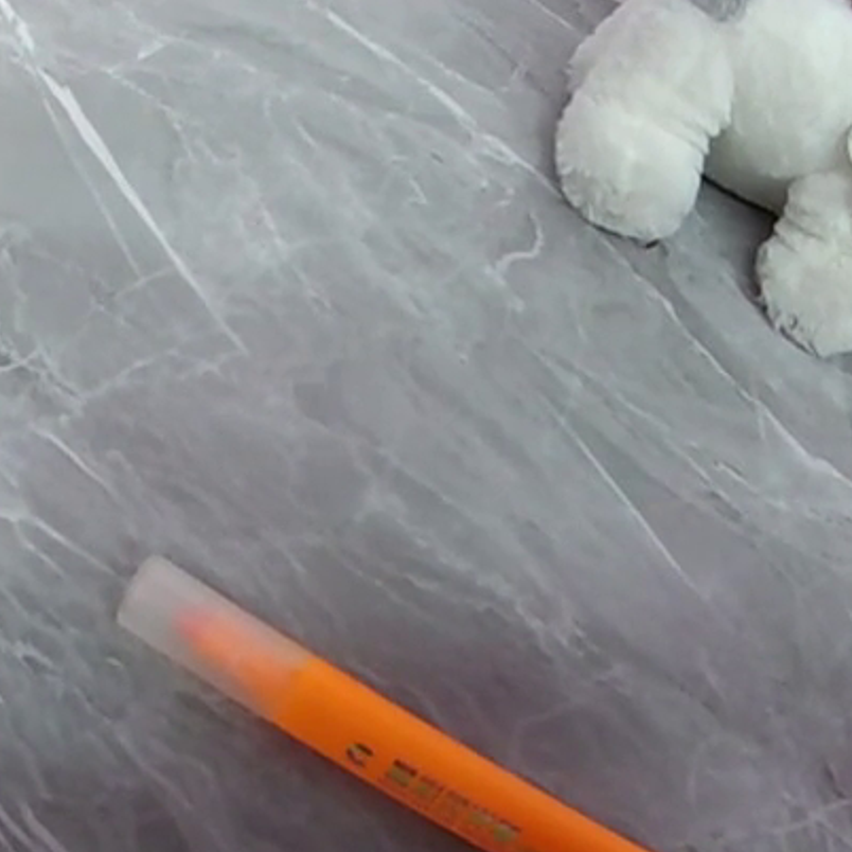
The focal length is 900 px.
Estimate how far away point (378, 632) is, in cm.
18.3
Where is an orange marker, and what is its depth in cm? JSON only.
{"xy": [414, 753], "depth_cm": 15.9}
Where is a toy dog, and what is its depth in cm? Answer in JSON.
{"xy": [817, 81], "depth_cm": 22.4}
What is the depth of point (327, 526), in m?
0.19
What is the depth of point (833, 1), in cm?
20.6
